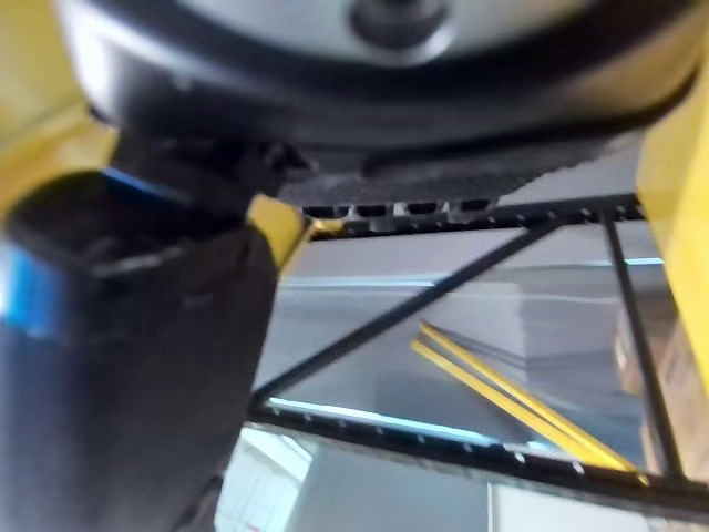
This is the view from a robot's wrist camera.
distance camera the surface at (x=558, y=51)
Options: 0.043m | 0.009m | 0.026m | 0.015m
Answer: 0.043m
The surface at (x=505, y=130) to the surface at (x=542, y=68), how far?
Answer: 0.009m
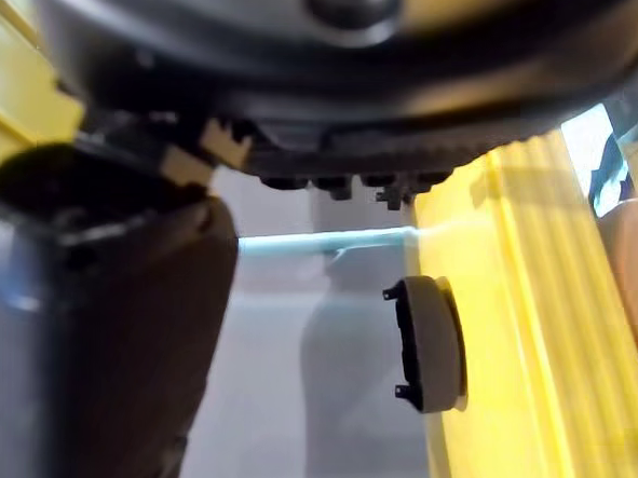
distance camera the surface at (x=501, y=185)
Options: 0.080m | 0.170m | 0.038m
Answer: 0.170m
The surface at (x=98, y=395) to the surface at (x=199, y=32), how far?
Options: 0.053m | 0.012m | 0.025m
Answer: 0.053m
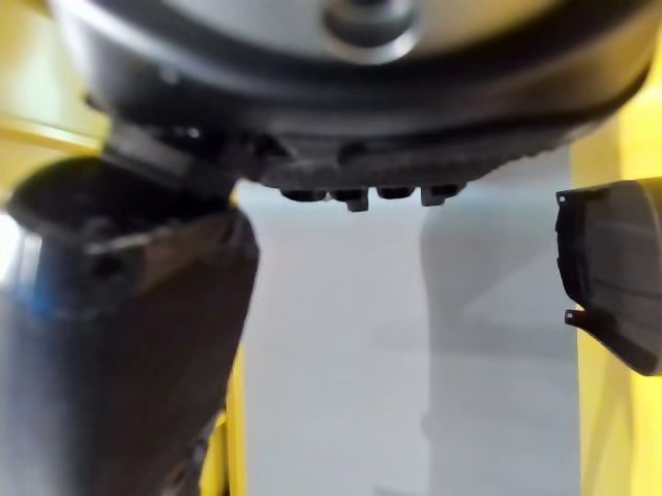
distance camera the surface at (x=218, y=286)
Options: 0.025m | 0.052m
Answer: 0.052m
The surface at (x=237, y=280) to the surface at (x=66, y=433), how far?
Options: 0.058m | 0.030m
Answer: 0.030m
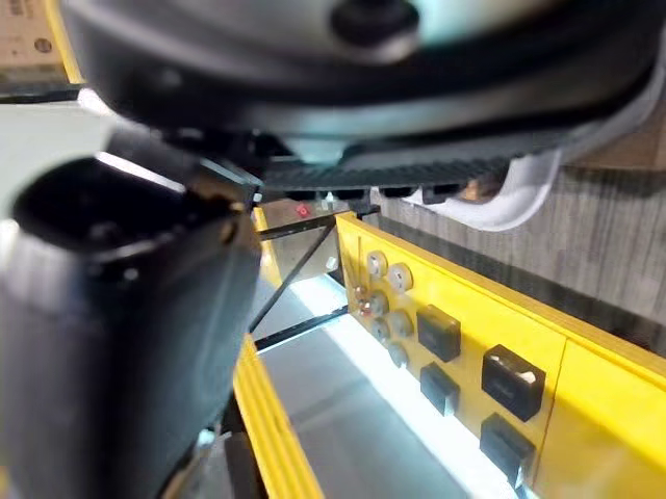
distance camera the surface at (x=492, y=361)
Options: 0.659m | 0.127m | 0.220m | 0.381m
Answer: 0.659m
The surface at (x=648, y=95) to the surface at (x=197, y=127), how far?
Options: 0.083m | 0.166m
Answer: 0.166m
